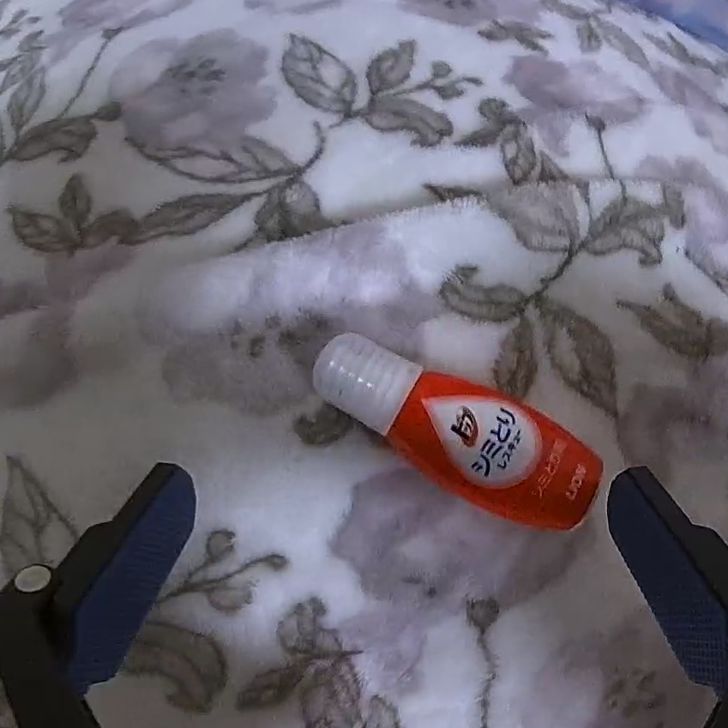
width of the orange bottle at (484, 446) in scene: 25 mm
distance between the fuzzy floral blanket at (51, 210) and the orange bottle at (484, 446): 149 mm
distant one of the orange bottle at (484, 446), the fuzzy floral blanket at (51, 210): the fuzzy floral blanket
